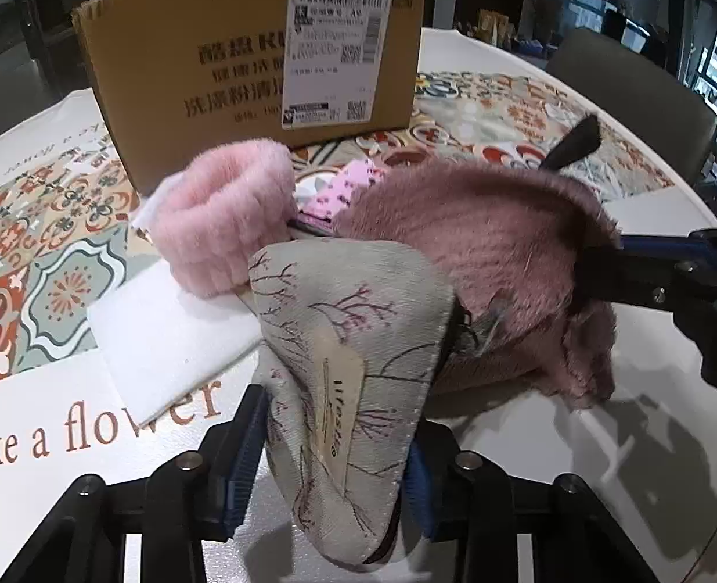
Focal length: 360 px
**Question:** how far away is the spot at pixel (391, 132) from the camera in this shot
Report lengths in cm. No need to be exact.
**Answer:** 29 cm

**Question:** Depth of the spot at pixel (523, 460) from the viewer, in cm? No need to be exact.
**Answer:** 14 cm

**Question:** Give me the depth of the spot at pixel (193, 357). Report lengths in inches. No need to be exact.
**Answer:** 6 in

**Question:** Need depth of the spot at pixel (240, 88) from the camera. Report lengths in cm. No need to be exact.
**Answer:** 20 cm

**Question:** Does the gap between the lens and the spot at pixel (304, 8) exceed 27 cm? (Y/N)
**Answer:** N

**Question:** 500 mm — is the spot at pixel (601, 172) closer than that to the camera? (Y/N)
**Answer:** Y

